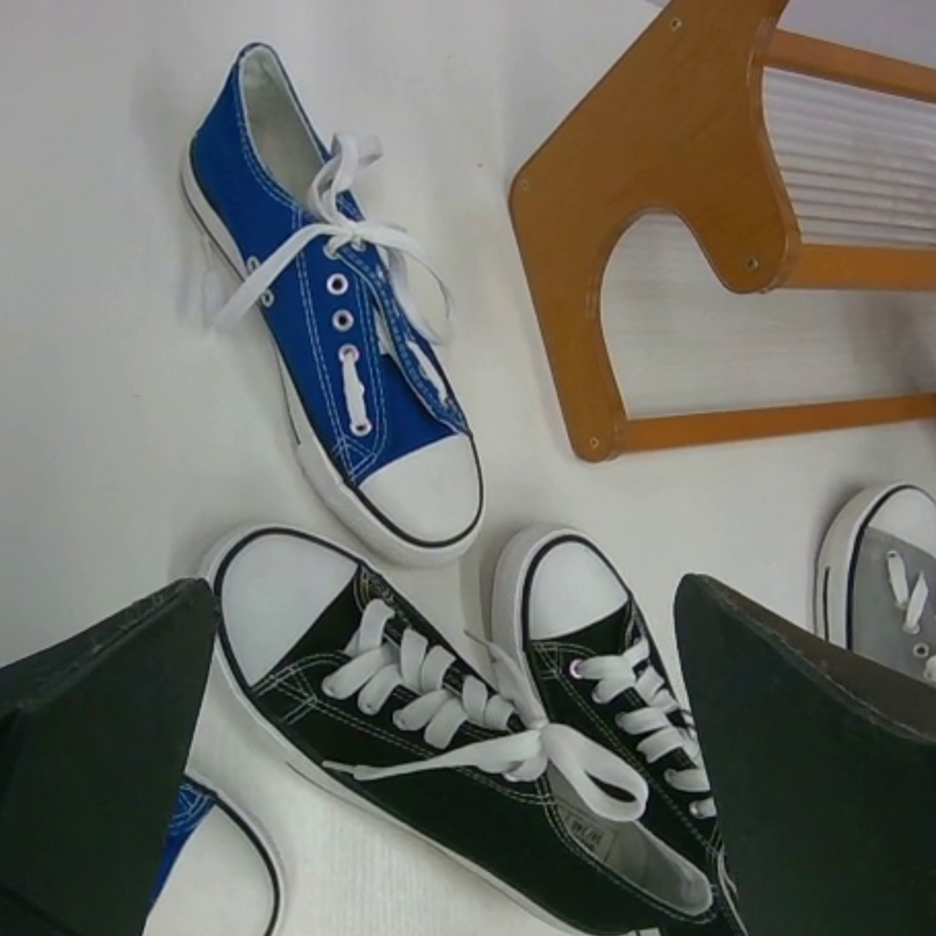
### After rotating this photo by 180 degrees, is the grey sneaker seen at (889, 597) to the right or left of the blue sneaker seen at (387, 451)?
Left.

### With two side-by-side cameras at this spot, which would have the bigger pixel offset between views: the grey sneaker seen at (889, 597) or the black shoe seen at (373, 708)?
The black shoe.

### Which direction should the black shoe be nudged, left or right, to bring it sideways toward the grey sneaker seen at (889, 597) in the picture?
Right.

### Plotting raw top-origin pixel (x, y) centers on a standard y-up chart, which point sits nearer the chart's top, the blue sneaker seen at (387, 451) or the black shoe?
The black shoe.

